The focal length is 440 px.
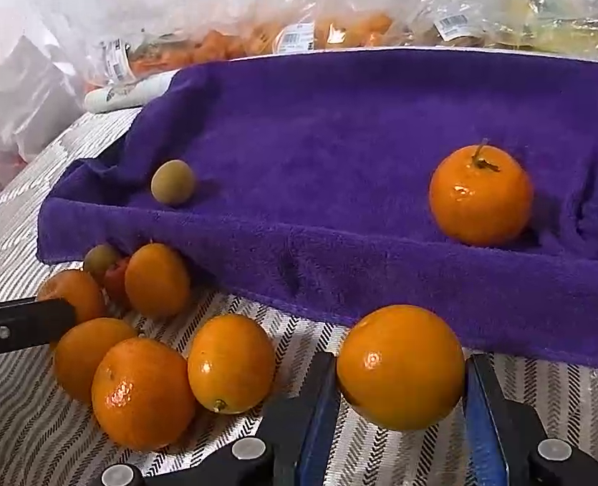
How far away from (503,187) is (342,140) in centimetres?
13.9

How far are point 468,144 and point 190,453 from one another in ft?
0.707

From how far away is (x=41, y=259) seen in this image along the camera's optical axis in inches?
10.83

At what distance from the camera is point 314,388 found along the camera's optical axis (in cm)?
9.8

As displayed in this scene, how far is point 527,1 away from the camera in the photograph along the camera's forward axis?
0.929 feet

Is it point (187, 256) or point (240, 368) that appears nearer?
point (240, 368)

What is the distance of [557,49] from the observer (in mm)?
254

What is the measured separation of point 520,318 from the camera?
132mm

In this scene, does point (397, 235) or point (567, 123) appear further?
point (567, 123)

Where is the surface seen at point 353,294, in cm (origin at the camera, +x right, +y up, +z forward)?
(2.0, -1.9, 16.3)

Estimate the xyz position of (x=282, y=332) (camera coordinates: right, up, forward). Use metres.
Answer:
(-0.007, -0.037, 0.180)

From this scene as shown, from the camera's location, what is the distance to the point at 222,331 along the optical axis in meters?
0.150

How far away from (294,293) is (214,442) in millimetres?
68

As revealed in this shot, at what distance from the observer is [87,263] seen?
22.6cm

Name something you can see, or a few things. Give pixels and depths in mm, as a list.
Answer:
- brownish round fruit [172, 182]: 255 mm
- purple towel [357, 125]: 287 mm
- stemmed orange [480, 195]: 158 mm

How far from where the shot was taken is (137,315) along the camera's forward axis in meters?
0.212

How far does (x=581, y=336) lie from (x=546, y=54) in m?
0.228

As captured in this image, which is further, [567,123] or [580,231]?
[567,123]
